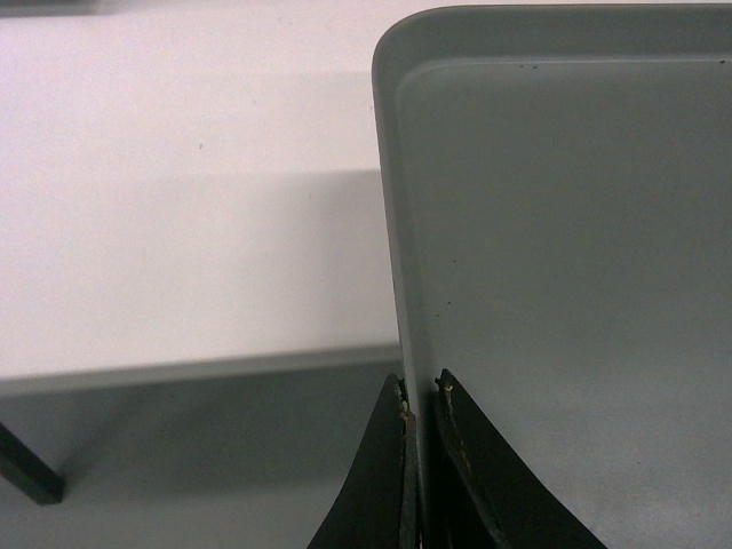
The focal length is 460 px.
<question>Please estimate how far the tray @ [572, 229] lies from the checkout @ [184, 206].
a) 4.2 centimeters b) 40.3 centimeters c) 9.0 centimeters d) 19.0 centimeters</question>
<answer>d) 19.0 centimeters</answer>
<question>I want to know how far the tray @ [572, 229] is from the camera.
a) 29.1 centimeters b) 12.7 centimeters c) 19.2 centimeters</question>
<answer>b) 12.7 centimeters</answer>
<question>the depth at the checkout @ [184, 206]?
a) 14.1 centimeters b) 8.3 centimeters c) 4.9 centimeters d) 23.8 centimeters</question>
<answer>d) 23.8 centimeters</answer>
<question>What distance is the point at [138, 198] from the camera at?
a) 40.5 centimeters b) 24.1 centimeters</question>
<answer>b) 24.1 centimeters</answer>
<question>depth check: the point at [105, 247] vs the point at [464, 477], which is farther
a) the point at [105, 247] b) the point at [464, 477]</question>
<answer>a) the point at [105, 247]</answer>
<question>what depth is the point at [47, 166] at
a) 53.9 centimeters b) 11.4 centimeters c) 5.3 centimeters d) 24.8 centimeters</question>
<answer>d) 24.8 centimeters</answer>
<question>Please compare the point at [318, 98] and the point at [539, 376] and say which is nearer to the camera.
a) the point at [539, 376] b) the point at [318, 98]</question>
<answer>a) the point at [539, 376]</answer>
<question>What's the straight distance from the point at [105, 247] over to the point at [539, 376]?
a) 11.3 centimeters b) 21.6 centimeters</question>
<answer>b) 21.6 centimeters</answer>
